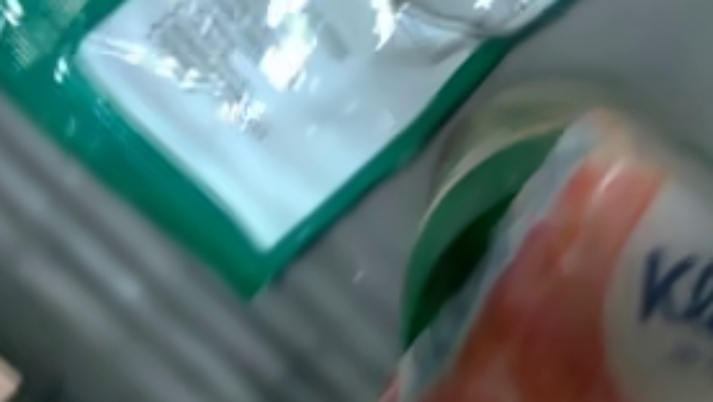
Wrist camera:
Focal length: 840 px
* **the Kleenex pack at pixel (x=701, y=356) depth from viewpoint:** 4 inches
* **the Kleenex pack at pixel (x=701, y=356) / point (x=315, y=282) distance:** 5 inches
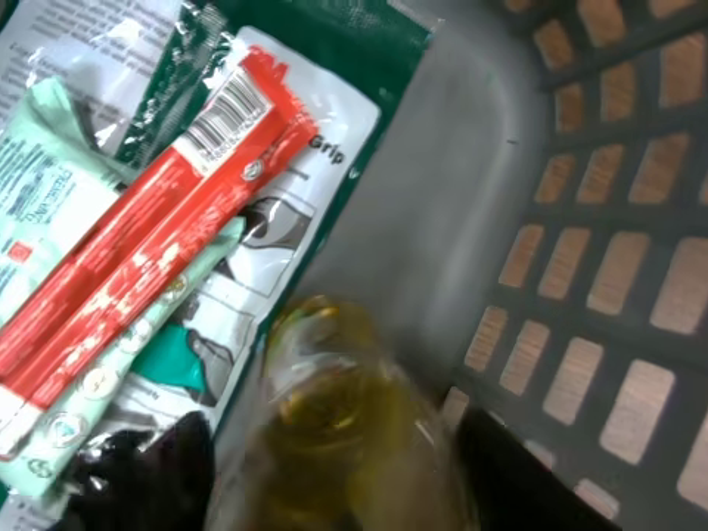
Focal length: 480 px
* **point (x=111, y=78) depth from viewpoint:** 6 inches
* **point (x=652, y=221) / the red packet at pixel (x=140, y=260) distance:** 6 inches
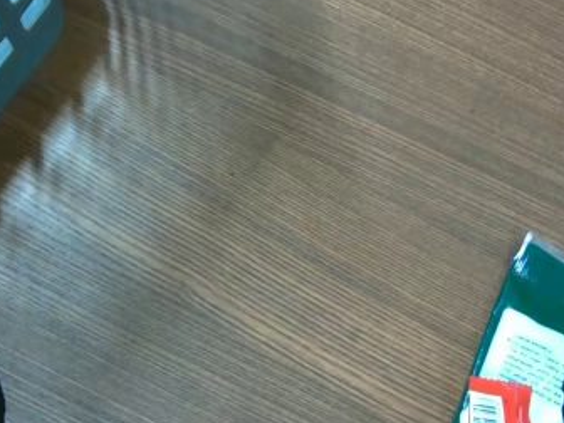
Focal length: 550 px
* **point (x=313, y=111) depth from viewpoint:** 12 inches
* **point (x=180, y=76) / point (x=386, y=403) distance:** 8 inches
